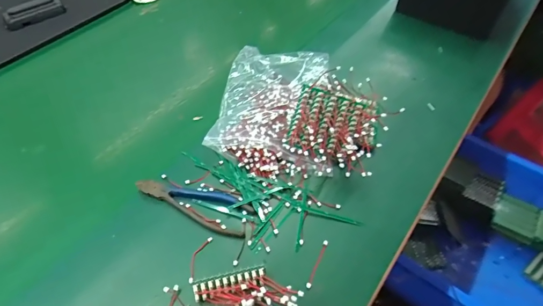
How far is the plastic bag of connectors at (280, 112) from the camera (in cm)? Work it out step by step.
Opposite edges: (202, 144), (376, 144)
True span parallel to the image plane ~ 25.1 cm
Span in the image = 376 - 202 = 174 px
Focal length ~ 360 px
Depth = focal length * true span / span in the image = 360 * 25.1 / 174 = 51.9 cm
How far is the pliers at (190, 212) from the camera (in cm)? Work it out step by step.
Opposite edges: (135, 183), (245, 222)
True span parallel to the image plane ~ 14.2 cm
Span in the image = sqrt((245 - 135)**2 + (222 - 183)**2) = 117 px
Depth = focal length * true span / span in the image = 360 * 14.2 / 117 = 43.7 cm
